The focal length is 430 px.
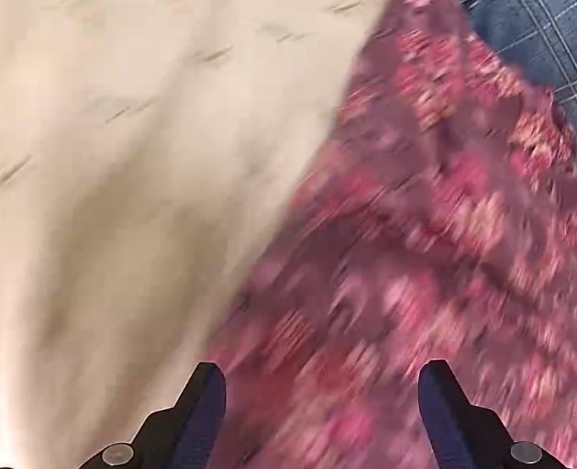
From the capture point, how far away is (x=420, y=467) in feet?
0.516

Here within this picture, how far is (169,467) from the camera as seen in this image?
7.1cm

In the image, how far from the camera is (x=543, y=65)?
1.146 ft

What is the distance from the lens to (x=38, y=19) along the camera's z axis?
0.131 m

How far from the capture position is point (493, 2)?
1.042ft

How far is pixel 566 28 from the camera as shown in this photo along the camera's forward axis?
31.9 cm

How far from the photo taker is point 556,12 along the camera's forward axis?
0.310 m

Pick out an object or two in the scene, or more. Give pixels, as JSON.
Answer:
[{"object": "cream cloth", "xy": [74, 118]}, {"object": "pink floral garment", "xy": [429, 272]}]
